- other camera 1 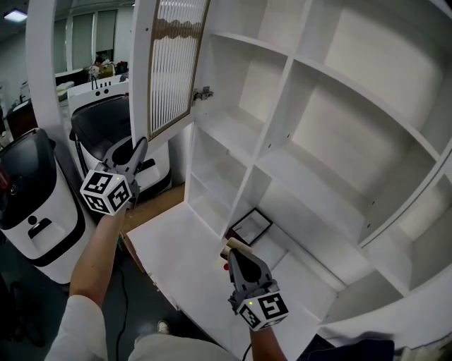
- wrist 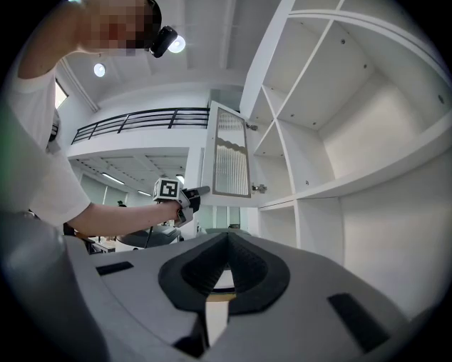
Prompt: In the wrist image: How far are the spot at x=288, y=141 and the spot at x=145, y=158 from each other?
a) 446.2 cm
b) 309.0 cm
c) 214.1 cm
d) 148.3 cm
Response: b

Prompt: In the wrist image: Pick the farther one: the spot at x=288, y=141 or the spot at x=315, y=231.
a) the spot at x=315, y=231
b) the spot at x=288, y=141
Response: b

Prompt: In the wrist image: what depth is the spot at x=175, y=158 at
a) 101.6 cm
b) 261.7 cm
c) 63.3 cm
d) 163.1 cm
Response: b

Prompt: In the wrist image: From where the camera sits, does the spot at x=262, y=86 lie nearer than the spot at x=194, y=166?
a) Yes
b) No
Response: a

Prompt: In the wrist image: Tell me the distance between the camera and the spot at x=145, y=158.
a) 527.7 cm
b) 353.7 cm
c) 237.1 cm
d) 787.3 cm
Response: c

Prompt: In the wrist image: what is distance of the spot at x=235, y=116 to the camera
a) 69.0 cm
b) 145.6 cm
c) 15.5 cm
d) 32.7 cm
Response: a

